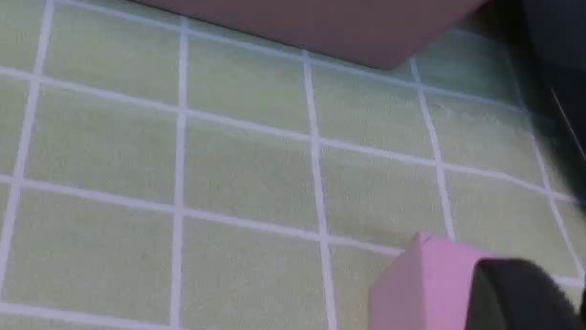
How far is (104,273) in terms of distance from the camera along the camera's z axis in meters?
0.245

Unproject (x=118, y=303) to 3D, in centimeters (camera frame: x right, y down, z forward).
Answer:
(-4.9, 3.9, 24.1)

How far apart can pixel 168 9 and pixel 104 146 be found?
7.1 cm

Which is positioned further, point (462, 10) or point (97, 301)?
point (462, 10)

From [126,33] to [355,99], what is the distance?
0.090 m

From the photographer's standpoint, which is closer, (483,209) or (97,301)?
(97,301)

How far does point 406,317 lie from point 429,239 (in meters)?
0.022

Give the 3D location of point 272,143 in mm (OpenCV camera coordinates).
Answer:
(-7, -7, 300)

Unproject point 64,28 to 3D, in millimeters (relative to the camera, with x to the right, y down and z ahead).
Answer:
(-79, -47, 292)

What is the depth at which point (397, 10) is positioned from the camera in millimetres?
305

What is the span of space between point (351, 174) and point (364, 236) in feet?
0.083

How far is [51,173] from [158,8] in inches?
3.46

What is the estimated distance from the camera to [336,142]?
313 millimetres

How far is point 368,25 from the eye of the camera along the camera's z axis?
0.315 metres

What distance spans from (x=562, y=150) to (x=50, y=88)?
0.207 m

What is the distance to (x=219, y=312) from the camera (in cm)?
25.3

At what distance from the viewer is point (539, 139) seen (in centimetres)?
35.9

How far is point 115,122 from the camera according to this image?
277mm

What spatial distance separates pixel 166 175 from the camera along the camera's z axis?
0.897 ft

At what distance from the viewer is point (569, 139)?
340 millimetres
